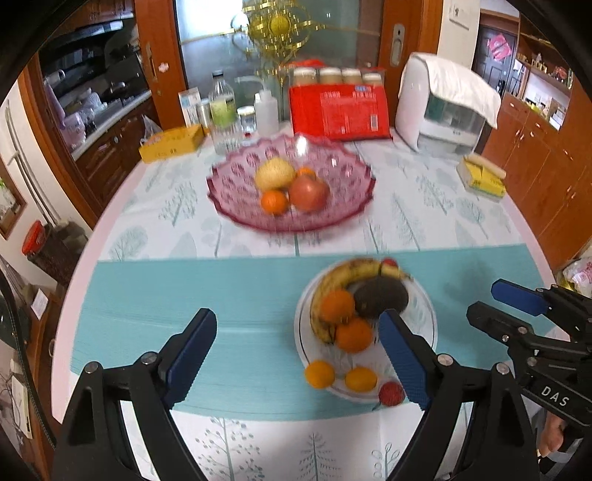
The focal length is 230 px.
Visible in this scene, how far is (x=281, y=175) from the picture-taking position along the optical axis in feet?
1.20

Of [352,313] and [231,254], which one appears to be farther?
[231,254]

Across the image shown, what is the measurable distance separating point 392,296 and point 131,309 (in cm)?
37.3

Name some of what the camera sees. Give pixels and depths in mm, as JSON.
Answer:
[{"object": "mandarin", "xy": [273, 202], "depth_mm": 357}, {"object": "apple", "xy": [309, 192], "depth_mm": 350}, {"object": "banana", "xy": [333, 278], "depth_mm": 283}, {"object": "yellow fruit", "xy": [275, 177], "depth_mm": 366}, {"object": "worktop", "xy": [155, 296], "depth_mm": 297}]

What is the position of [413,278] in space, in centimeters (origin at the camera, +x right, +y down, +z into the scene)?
(18.4, 4.3, 31.5)

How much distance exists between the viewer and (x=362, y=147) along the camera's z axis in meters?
0.54

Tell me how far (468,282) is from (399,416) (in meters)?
0.25

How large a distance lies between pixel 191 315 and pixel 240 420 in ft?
0.51

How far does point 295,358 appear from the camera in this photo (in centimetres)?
25.4

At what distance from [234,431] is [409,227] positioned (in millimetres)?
416

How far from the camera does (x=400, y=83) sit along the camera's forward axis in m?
0.52

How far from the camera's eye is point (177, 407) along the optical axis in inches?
8.18

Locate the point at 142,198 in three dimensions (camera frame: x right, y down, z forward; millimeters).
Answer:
(-354, -123, 434)

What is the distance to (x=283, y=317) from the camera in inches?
11.24

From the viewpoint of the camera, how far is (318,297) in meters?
0.27

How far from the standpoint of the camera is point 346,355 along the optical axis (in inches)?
10.02

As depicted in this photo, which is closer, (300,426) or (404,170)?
(300,426)

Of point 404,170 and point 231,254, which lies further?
point 404,170
